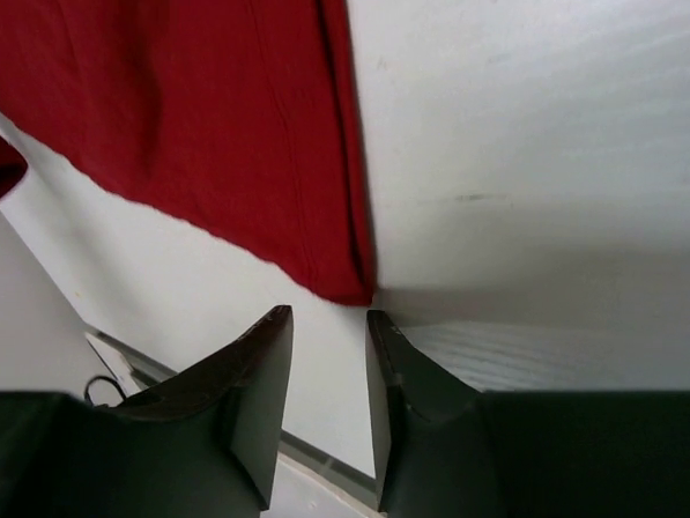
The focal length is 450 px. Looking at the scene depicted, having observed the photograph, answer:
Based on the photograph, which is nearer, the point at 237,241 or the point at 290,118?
the point at 290,118

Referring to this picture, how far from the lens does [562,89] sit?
77mm

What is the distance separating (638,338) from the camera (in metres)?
0.093

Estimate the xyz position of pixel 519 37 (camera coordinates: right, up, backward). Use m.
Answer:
(0.030, 0.038, -0.077)

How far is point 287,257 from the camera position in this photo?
0.548 ft

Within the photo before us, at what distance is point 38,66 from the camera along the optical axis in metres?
0.237

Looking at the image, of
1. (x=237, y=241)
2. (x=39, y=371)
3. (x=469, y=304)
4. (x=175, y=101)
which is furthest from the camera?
(x=39, y=371)

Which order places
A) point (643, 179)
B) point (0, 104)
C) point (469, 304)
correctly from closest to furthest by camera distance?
point (643, 179) < point (469, 304) < point (0, 104)

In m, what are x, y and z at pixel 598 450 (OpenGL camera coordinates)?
(0.018, -0.014, -0.032)

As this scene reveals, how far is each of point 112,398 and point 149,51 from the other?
79.0cm

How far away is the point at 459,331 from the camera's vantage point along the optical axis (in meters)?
0.130

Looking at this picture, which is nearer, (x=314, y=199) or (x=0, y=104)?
(x=314, y=199)

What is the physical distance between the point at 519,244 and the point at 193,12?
0.356 feet

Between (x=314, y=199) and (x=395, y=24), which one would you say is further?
(x=314, y=199)

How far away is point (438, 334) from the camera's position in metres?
0.137

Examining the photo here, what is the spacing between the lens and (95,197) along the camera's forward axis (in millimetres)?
297

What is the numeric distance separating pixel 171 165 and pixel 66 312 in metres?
0.681

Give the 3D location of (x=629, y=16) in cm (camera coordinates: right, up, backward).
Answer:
(4.2, 3.5, -6.6)

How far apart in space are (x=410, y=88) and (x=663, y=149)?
48mm

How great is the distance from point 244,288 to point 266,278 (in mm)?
26

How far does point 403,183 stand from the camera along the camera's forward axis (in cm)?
11.3

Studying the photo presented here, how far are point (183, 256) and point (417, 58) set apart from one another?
0.189 m

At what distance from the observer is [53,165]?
32.6 cm
